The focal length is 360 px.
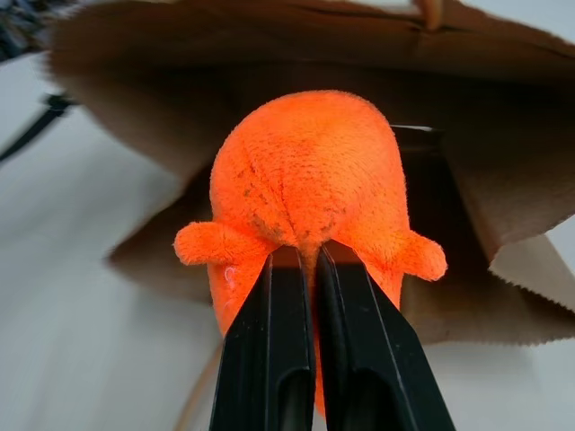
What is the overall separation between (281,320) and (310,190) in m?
0.041

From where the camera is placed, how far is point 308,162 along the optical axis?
0.099 metres

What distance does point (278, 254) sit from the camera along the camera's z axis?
8.5cm

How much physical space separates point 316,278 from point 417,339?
2.9cm

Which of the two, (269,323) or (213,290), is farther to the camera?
(213,290)

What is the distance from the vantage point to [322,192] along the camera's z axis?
95 mm

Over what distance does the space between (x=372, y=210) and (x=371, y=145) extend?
20mm

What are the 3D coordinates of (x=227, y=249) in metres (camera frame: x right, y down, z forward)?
(-0.017, 0.011, 0.109)

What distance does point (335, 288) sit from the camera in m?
0.073

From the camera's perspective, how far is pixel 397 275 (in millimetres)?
107

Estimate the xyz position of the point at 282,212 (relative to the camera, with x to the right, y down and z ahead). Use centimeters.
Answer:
(0.0, 0.0, 10.0)

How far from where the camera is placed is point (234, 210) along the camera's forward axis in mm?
110

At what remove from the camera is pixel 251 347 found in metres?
0.064

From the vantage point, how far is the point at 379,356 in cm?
6.0

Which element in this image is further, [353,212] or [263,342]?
[353,212]

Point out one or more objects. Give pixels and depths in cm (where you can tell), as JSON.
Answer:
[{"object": "bag", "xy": [504, 135]}, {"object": "orange plush toy", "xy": [309, 189], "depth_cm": 9.6}]

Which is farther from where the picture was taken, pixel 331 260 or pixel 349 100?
pixel 349 100
